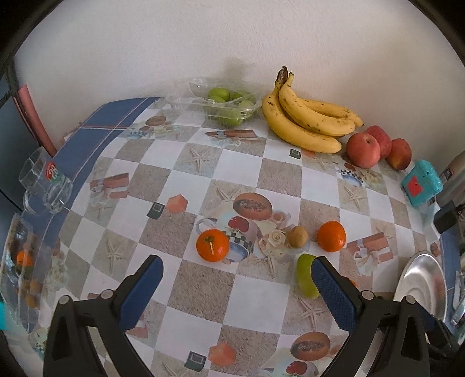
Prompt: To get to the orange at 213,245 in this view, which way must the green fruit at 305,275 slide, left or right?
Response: left

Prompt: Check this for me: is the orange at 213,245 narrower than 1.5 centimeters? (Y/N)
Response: N.

